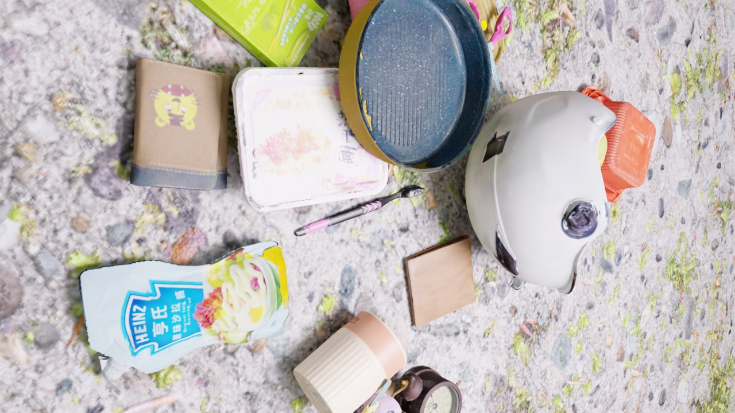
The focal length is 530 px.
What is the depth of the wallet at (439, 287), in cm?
72.6
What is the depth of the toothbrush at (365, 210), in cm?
63.6
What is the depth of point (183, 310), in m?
0.494
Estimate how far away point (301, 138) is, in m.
0.524
